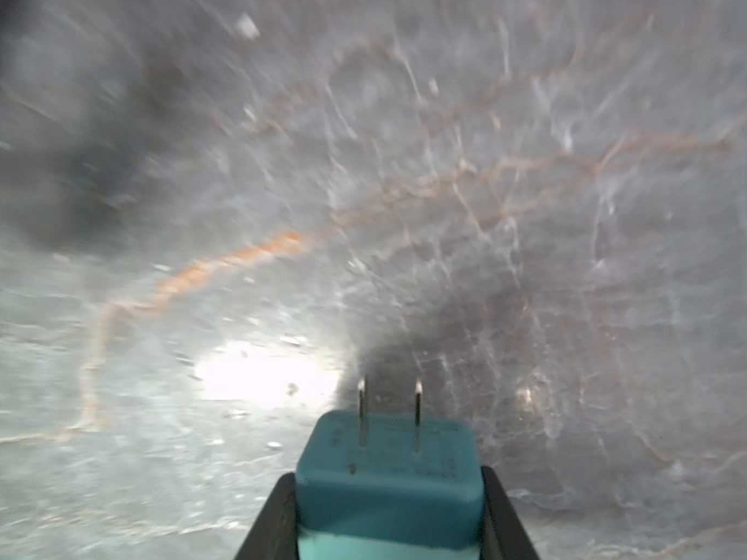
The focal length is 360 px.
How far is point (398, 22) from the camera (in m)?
0.096
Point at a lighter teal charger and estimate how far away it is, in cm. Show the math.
Position in the image: (390, 472)
Edges: (297, 506), (483, 506)
Size in the image = 483 - 297 = 186 px
True size ~ 3.9 cm
Distance = focal length * true size / size in the image = 360 * 3.9 / 186 = 7.5 cm
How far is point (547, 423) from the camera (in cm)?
10.8
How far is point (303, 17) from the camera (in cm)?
9.9
